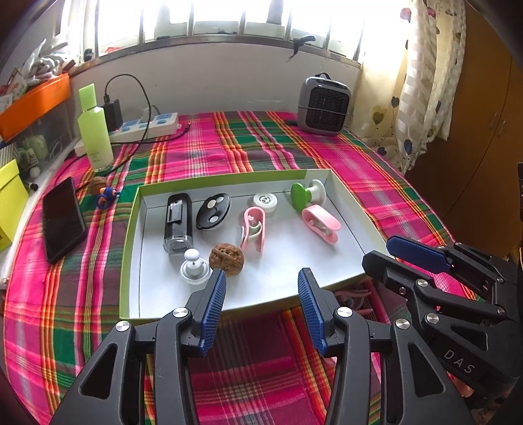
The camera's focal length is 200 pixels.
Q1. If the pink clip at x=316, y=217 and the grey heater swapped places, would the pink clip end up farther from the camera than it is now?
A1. yes

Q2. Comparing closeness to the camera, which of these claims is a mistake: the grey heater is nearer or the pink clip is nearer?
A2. the grey heater is nearer

